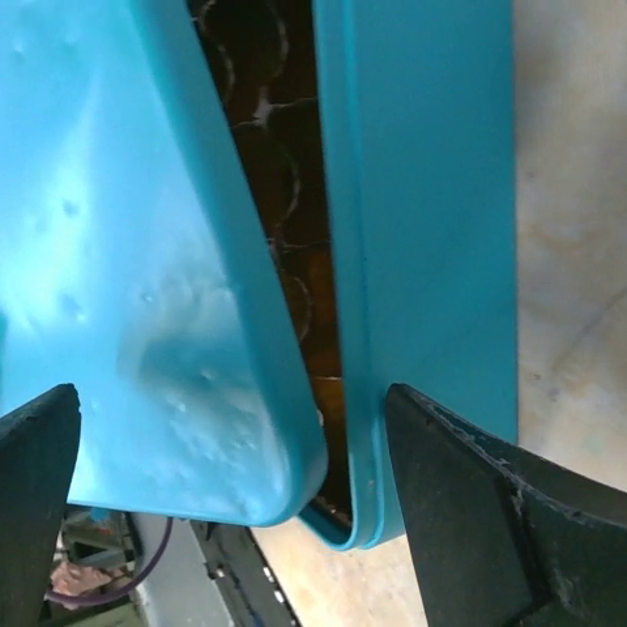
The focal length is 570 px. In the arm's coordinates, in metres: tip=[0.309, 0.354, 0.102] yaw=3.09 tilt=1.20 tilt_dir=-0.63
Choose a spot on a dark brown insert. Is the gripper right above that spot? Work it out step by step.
Dark brown insert: at (254, 32)
Spot straight below the gripper: (233, 395)
Error right in the picture ≈ -0.040 m (measured parallel to the ground, though from here the point appears right of the landing spot)
Error up in the picture ≈ 0.093 m
Picture right, in the arm's axes = (cos(yaw), sin(yaw)) = (cos(3.09), sin(3.09)) = (-0.999, 0.052)
Picture up, in the arm's axes = (-sin(yaw), cos(yaw)) = (-0.052, -0.999)
Move = error right × picture right + error up × picture up = -0.040 × (-0.999, 0.052) + 0.093 × (-0.052, -0.999) = (0.035, -0.095) m
New position = tip + move = (0.309, 0.354) + (0.035, -0.095) = (0.344, 0.259) m
Length of the move = √(0.035² + (-0.095)²) = 0.101 m
Lined up (within 0.02 m)? 0.101 ≥ 0.02, so no
